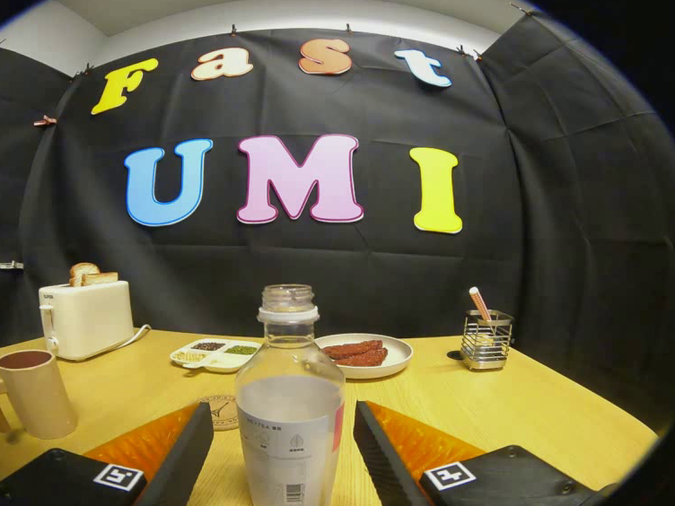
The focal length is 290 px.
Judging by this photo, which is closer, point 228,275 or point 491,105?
point 228,275

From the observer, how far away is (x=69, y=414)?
0.16m

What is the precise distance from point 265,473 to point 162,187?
0.90m

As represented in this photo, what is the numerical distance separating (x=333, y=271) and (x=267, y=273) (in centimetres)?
17.5

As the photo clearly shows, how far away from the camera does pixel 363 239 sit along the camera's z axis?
0.79 m

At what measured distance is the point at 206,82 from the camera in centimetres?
80.6

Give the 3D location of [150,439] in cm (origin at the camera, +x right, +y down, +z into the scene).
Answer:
(-7.5, 8.7, 7.9)

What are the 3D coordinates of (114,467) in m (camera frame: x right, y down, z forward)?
(-0.067, 0.076, 0.046)

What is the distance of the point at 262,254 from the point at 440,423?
0.63 metres

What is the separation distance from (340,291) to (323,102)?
26.21 inches

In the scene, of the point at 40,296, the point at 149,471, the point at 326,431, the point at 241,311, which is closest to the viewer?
the point at 149,471

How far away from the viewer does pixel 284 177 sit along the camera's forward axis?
30.97 inches

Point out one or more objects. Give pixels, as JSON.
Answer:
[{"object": "counter", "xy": [542, 418]}]

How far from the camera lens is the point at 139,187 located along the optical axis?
76.2cm

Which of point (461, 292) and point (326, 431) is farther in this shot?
point (461, 292)

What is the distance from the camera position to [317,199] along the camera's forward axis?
0.79m

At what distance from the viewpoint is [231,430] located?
0.24 m

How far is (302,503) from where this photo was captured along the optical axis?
0.380ft
